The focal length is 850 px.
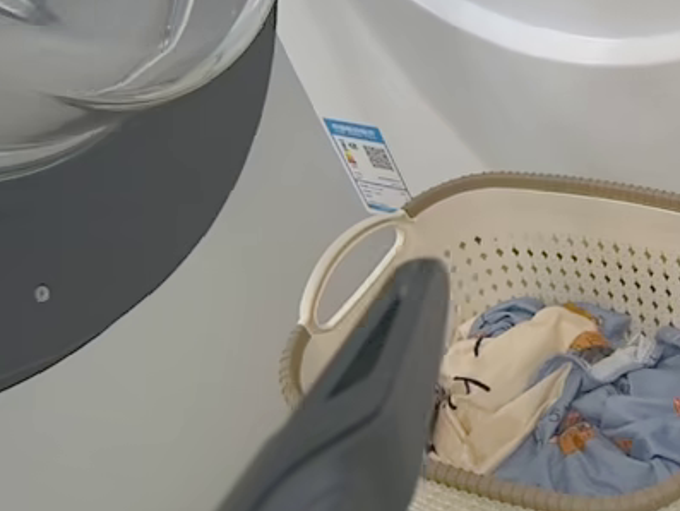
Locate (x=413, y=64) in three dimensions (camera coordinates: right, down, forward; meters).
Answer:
(0.050, -0.138, 0.618)

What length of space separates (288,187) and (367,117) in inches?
9.02

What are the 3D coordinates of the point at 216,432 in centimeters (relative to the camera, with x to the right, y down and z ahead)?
(-8.7, 13.1, 71.2)

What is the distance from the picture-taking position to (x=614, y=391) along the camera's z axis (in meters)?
0.509

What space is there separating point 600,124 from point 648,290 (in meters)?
0.122

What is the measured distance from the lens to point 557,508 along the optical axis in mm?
387

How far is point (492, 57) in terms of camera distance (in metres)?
0.557

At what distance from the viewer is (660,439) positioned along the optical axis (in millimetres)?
461

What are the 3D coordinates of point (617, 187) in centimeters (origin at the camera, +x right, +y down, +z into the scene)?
(17.8, -4.2, 53.8)

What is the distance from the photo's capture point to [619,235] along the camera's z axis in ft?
1.825

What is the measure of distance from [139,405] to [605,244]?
406mm

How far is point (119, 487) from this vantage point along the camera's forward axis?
0.712 m

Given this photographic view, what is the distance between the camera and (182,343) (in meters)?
0.803

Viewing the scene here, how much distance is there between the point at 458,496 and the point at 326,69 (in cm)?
38.4

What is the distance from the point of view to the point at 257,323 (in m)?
0.784

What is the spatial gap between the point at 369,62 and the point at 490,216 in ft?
0.502

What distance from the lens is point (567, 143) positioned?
570 mm
